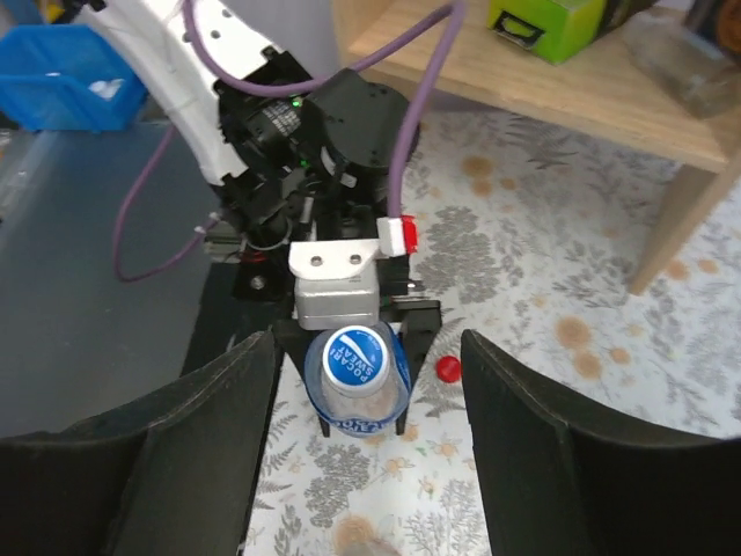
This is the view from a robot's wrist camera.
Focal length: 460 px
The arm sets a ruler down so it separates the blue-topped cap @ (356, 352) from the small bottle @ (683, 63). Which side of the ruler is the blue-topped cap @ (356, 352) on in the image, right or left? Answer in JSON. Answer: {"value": "left"}
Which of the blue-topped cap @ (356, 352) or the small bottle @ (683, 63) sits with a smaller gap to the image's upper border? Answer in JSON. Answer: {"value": "the small bottle"}
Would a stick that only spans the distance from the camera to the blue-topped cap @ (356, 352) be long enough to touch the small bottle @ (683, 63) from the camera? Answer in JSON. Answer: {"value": "no"}
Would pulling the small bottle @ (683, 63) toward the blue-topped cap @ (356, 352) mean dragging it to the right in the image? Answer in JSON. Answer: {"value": "no"}
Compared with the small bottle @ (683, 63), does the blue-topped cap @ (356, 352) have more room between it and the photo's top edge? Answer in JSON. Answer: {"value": "yes"}
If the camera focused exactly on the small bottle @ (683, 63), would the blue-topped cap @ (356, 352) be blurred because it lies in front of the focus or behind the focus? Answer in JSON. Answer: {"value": "in front of the focus"}
